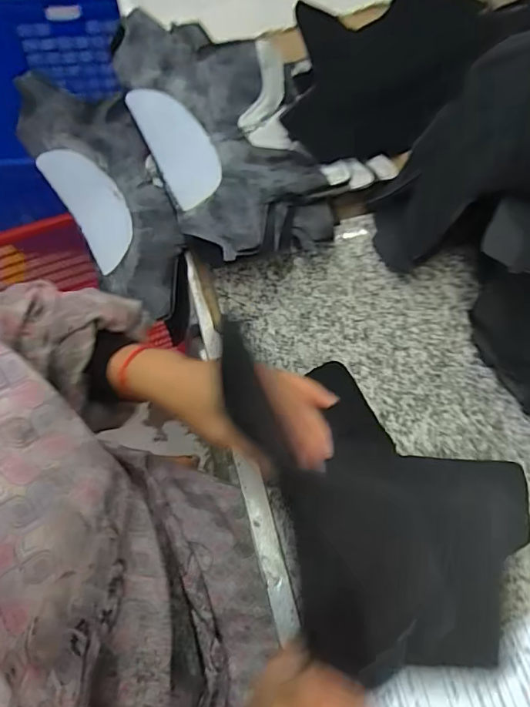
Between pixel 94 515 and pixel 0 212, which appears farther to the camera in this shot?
pixel 0 212

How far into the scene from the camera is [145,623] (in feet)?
1.154

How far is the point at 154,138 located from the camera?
0.565m

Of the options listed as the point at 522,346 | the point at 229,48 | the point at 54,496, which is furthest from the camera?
the point at 229,48

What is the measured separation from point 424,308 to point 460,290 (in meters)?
0.044

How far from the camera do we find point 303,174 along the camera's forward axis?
1.735 feet

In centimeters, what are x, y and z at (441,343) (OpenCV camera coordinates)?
(16.7, -0.9, 45.6)

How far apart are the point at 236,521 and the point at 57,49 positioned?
1627 mm

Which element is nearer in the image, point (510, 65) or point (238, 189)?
point (510, 65)

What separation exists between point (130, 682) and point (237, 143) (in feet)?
1.731

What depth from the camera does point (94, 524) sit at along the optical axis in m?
0.297

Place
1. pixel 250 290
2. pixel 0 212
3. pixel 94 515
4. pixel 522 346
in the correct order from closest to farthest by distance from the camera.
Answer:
1. pixel 94 515
2. pixel 522 346
3. pixel 250 290
4. pixel 0 212

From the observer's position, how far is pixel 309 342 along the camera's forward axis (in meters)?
0.459

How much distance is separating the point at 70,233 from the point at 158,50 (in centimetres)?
74.3

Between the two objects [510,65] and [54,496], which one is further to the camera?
[510,65]

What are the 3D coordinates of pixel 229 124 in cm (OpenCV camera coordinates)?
(-4.2, -27.1, 57.1)

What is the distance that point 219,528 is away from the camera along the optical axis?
1.615ft

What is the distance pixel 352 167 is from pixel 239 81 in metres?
0.171

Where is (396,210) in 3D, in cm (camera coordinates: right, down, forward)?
(13.8, -15.0, 50.8)

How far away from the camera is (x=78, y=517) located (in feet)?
0.931

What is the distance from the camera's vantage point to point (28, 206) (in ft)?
3.880

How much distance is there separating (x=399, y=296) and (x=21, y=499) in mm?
372

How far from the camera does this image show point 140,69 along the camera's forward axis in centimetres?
56.7
